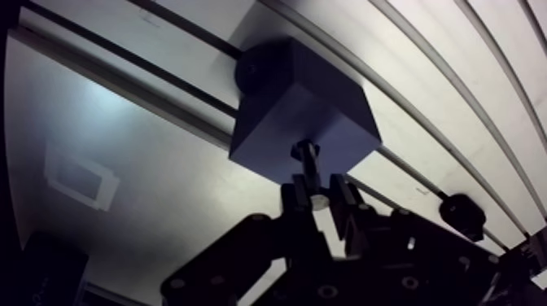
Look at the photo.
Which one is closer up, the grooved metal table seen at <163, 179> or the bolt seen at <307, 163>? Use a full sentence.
From the camera's viewpoint, the closer of the grooved metal table seen at <163, 179> and the bolt seen at <307, 163> is the bolt.

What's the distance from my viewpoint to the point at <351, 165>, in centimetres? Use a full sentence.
The point at <351, 165> appears at a camera distance of 21.0 cm.

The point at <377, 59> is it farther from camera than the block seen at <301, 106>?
Yes.

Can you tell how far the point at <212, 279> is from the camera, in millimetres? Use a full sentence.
Relative to the camera, the point at <212, 279> sits at a depth of 96 mm.

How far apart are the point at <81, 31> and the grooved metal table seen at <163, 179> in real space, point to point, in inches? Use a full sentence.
The 3D distance between the point at <81, 31> and the grooved metal table seen at <163, 179> comes to 6.8 in.

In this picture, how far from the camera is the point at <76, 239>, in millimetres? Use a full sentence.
Looking through the camera, the point at <76, 239> is about 441 mm away.

